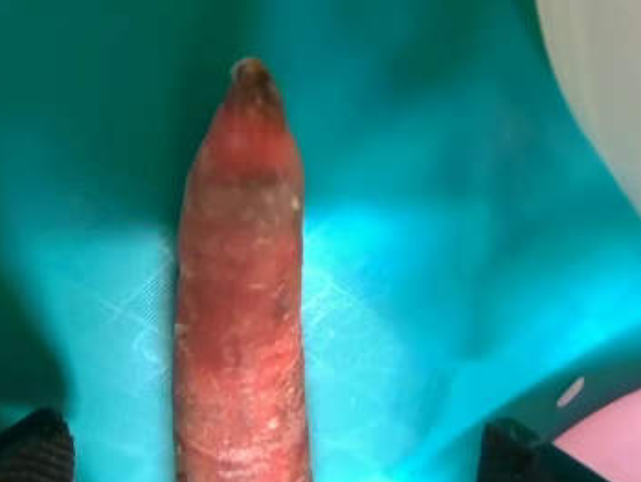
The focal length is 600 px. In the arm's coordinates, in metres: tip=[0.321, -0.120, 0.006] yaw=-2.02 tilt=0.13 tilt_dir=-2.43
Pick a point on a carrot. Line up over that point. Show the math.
Carrot: pixel (241, 420)
Where the gripper would land: (270, 441)
Offset right in the image ≈ -0.005 m
Offset up in the image ≈ 0.013 m
Image right, in the arm's axes = (cos(yaw), sin(yaw)) = (cos(-2.02), sin(-2.02)) = (-0.434, -0.901)
Image up, in the arm's axes = (-sin(yaw), cos(yaw)) = (0.901, -0.434)
Move = offset right · image right + offset up · image up = -0.005 · (-0.434, -0.901) + 0.013 · (0.901, -0.434) = (0.014, -0.001) m
Goal = tip + move = (0.321, -0.120) + (0.014, -0.001) = (0.335, -0.121) m
Length of the move = √(0.014² + (-0.001)²) = 0.014 m
Lined up already (within 0.02 m)? 0.014 < 0.02, so yes
